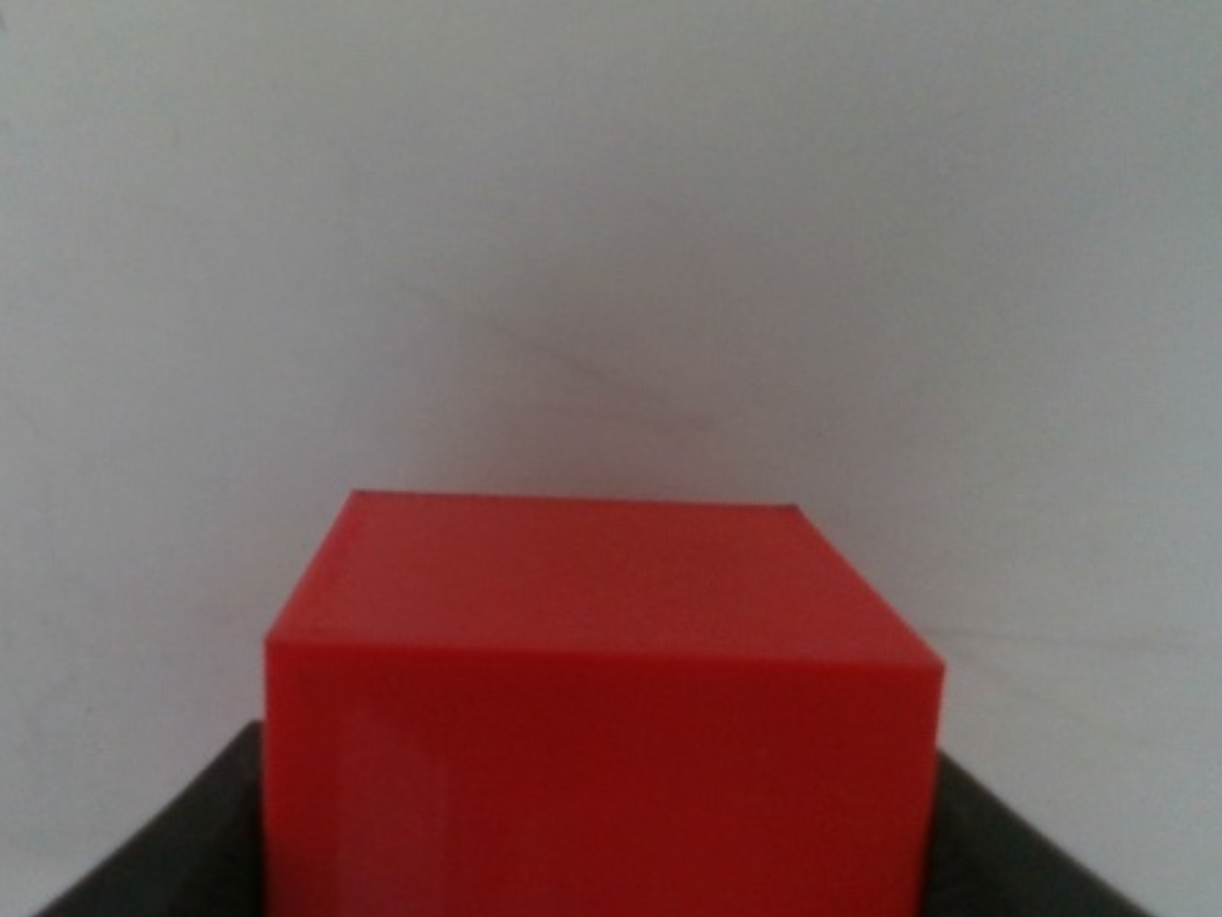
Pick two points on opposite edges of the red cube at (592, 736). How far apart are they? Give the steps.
Real size ≈ 5.5 cm
Edge pixels: (265, 736), (934, 736)
Apparent size = 934 - 265 = 669 px
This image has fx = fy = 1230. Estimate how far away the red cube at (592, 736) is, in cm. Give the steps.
Depth = focal length × real size / apparent size = 1230 × 5.5 / 669 = 10.1 cm
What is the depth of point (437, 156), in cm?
14.7
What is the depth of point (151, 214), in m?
0.15
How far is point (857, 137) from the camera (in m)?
0.15
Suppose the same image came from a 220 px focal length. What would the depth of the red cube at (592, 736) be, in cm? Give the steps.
Depth = focal length × real size / apparent size = 220 × 5.5 / 669 = 1.8 cm
